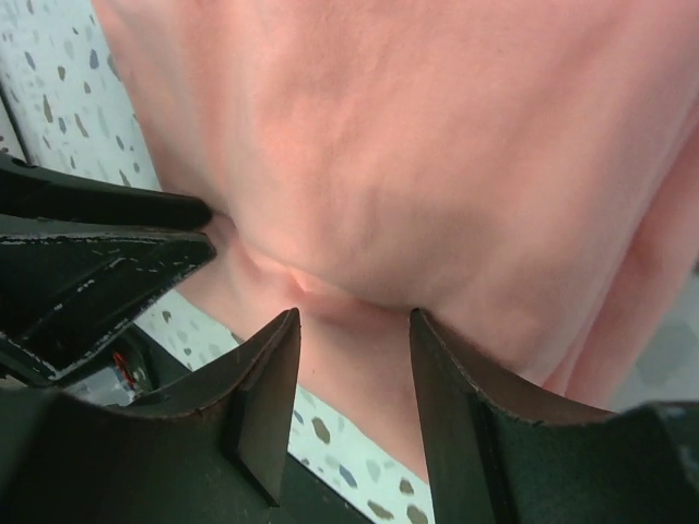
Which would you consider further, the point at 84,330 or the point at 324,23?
the point at 84,330

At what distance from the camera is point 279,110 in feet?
0.48

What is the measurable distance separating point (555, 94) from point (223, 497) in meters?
0.11

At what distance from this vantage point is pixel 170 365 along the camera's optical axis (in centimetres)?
39.2

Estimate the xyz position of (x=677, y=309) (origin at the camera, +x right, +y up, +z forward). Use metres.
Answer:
(0.080, -0.010, 0.106)

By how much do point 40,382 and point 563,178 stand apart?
0.662 feet

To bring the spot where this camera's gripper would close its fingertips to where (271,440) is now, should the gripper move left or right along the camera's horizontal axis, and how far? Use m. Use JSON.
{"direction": "left", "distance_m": 0.019}

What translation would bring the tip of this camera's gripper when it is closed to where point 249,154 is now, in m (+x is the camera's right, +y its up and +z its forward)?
(-0.040, 0.061, 0.014)

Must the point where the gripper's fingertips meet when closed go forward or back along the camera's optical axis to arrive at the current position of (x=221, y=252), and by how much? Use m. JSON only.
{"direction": "forward", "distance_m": 0.062}

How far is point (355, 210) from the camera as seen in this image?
0.477ft

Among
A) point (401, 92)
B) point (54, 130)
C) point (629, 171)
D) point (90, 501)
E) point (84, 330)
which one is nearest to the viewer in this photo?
point (90, 501)

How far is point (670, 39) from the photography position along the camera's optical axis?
80 mm

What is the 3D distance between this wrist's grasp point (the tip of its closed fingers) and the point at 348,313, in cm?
1.9

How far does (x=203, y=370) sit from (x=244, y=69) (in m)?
0.11

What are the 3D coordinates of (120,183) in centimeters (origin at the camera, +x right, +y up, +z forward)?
(-17.1, 6.1, 30.6)

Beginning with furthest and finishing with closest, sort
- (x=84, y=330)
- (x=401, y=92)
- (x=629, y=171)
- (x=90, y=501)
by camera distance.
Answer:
(x=84, y=330), (x=401, y=92), (x=629, y=171), (x=90, y=501)

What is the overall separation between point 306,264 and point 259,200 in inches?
1.24

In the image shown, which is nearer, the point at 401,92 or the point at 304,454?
the point at 401,92

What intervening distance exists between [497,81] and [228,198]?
0.430ft

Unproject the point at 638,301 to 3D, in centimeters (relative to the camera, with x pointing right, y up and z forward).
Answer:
(7.0, -0.8, 10.6)

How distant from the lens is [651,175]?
9.5 cm

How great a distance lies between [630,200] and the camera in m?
0.10

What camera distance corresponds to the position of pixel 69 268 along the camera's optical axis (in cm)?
16.5

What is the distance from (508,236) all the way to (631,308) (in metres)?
0.04

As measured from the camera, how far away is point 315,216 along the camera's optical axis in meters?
0.15

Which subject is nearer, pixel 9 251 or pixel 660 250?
pixel 660 250

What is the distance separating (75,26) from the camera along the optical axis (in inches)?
10.09
